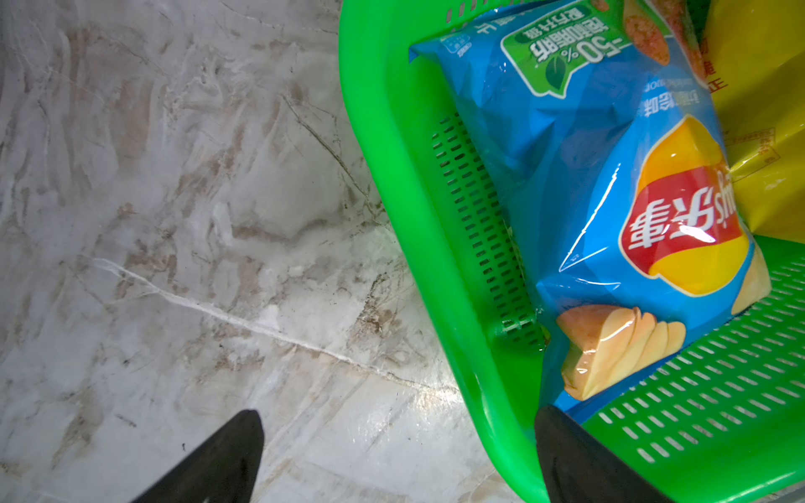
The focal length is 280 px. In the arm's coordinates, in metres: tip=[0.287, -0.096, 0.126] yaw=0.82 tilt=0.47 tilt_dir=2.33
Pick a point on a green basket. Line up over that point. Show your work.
Green basket: pixel (705, 428)
Going straight down, the gripper lands at: (394, 330)
Error right in the picture: about 0.153 m
Error up in the picture: about -0.029 m
Picture right, in the arm's axes = (cos(yaw), sin(yaw)) = (cos(0.82), sin(0.82)) = (0.682, 0.731)
Picture up, in the arm's axes = (-sin(yaw), cos(yaw)) = (-0.731, 0.682)
Move = error right * picture right + error up * picture up = 0.153 * (0.682, 0.731) + (-0.029) * (-0.731, 0.682) = (0.126, 0.092) m
Goal = tip + move = (0.287, -0.096) + (0.126, 0.092) = (0.413, -0.004) m
Distance to move = sqrt(0.126^2 + 0.092^2) = 0.156 m
Lined up before moving (within 0.02 m)? 0.156 >= 0.02, so no
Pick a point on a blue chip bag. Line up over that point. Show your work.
Blue chip bag: pixel (577, 84)
Going straight down, the gripper lands at: (394, 330)
Error right in the picture: about 0.075 m
Error up in the picture: about 0.118 m
Picture right, in the arm's axes = (cos(yaw), sin(yaw)) = (cos(0.82), sin(0.82)) = (0.682, 0.731)
Picture up, in the arm's axes = (-sin(yaw), cos(yaw)) = (-0.731, 0.682)
Move = error right * picture right + error up * picture up = 0.075 * (0.682, 0.731) + 0.118 * (-0.731, 0.682) = (-0.035, 0.135) m
Goal = tip + move = (0.287, -0.096) + (-0.035, 0.135) = (0.252, 0.039) m
Distance to move = sqrt((-0.035)^2 + 0.135^2) = 0.139 m
Lined up before moving (within 0.02 m)? 0.139 >= 0.02, so no
